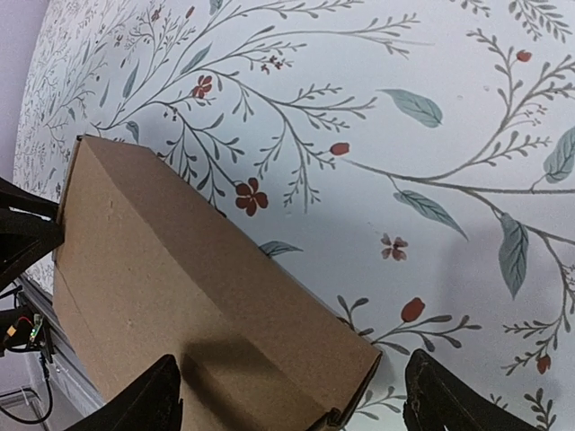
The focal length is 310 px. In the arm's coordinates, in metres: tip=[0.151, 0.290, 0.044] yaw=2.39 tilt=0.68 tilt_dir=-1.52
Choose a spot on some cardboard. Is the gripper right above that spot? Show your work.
Cardboard: at (158, 277)
Going straight down, the gripper lands at: (292, 371)
Gap right in the image ≈ -0.046 m
Gap up in the image ≈ 0.031 m
Image right, in the arm's axes = (cos(yaw), sin(yaw)) = (cos(2.39), sin(2.39)) = (-0.731, 0.683)
Image up, in the arm's axes = (-sin(yaw), cos(yaw)) = (-0.683, -0.731)
Move = gap right × image right + gap up × image up = -0.046 × (-0.731, 0.683) + 0.031 × (-0.683, -0.731) = (0.012, -0.054) m
Target = tip + move = (0.151, 0.290) + (0.012, -0.054) = (0.163, 0.236) m
Distance to move = √(0.012² + (-0.054)²) = 0.055 m
Lined up (within 0.02 m)? 0.055 ≥ 0.02, so no
